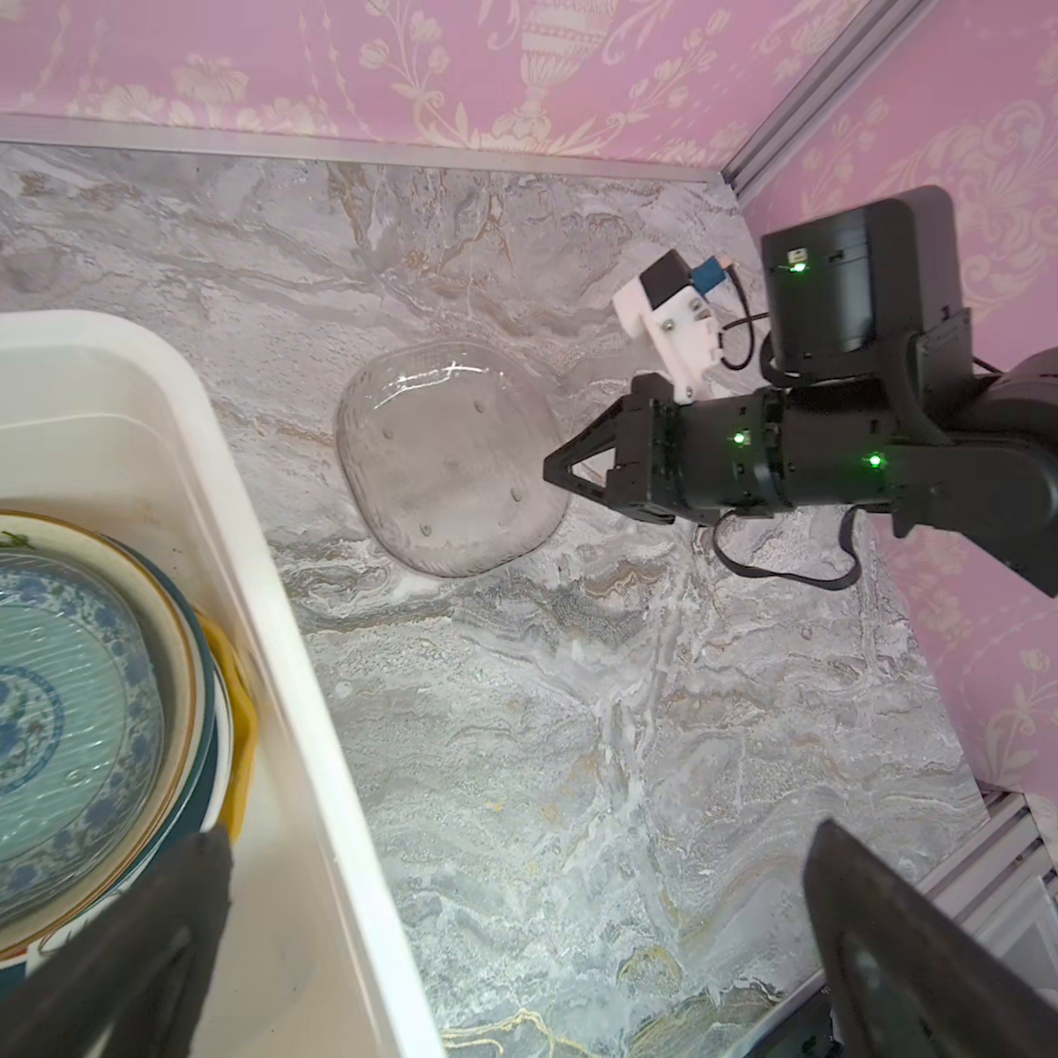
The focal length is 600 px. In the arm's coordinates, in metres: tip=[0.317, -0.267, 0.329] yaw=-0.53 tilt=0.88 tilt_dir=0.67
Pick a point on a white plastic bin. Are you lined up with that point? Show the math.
White plastic bin: pixel (255, 552)
Spot straight below the gripper: (355, 799)
Gap right in the picture ≈ -0.043 m
Gap up in the picture ≈ 0.081 m
Picture right, in the arm's axes = (cos(yaw), sin(yaw)) = (cos(-0.53), sin(-0.53)) = (0.863, -0.506)
Picture up, in the arm's axes = (-sin(yaw), cos(yaw)) = (0.506, 0.863)
Move = gap right × picture right + gap up × picture up = -0.043 × (0.863, -0.506) + 0.081 × (0.506, 0.863) = (0.004, 0.092) m
New position = tip + move = (0.317, -0.267) + (0.004, 0.092) = (0.321, -0.175) m
Length of the move = √(0.004² + 0.092²) = 0.092 m
Lined up (within 0.02 m)? 0.092 ≥ 0.02, so no
